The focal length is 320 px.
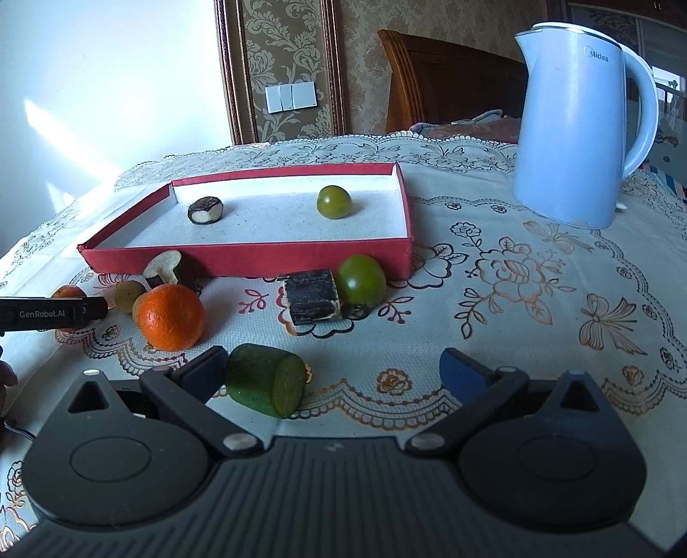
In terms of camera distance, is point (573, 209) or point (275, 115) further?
point (275, 115)

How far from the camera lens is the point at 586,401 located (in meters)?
0.060

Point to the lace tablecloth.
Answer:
(515, 275)

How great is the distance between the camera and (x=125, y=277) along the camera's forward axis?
265 mm

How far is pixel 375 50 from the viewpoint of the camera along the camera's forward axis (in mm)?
1031

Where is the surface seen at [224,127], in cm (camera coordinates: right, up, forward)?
(-33.9, 45.1, 88.0)

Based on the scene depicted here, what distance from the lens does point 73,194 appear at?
2.410ft

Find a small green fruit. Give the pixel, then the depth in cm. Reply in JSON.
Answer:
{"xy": [334, 202], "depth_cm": 30.0}

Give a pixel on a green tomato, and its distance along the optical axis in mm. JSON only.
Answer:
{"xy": [361, 280], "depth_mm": 192}

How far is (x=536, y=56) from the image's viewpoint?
0.786 ft

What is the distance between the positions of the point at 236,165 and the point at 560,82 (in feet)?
1.762

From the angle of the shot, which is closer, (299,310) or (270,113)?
(299,310)

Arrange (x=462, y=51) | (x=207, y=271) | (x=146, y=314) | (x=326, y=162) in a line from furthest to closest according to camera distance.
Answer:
1. (x=462, y=51)
2. (x=326, y=162)
3. (x=207, y=271)
4. (x=146, y=314)

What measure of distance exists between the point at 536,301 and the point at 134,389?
0.776ft

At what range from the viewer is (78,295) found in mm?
206

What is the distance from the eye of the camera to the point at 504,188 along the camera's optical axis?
14.79 inches

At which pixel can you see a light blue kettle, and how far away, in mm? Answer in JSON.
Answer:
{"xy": [580, 125], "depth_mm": 235}

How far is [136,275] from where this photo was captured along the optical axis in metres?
0.264

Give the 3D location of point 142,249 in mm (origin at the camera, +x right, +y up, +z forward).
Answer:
(-160, 20, 234)

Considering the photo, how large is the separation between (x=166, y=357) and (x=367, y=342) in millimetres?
129

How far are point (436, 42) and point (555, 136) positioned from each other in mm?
1239

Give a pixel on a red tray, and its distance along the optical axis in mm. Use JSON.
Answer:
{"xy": [241, 263], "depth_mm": 235}
